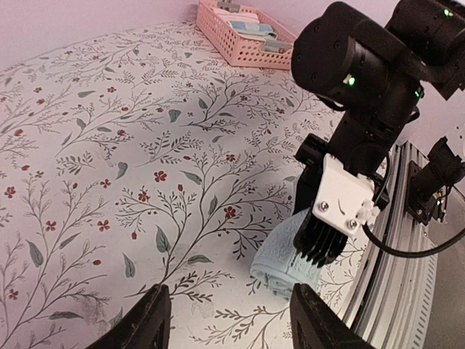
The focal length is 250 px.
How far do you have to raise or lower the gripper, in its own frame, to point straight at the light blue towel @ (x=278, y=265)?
down 7.1 cm
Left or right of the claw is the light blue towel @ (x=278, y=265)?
right
